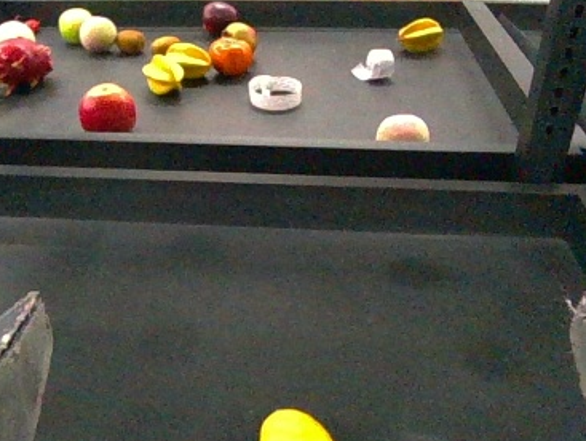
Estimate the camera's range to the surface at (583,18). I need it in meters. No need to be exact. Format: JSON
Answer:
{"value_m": 0.72}
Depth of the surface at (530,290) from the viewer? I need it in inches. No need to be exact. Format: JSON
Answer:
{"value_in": 30}
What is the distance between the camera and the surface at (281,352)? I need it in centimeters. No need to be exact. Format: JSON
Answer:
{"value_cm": 67}
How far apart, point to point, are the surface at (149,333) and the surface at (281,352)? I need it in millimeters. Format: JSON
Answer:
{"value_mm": 144}
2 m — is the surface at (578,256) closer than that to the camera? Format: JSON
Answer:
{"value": true}
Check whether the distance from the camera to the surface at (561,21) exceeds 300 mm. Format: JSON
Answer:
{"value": true}
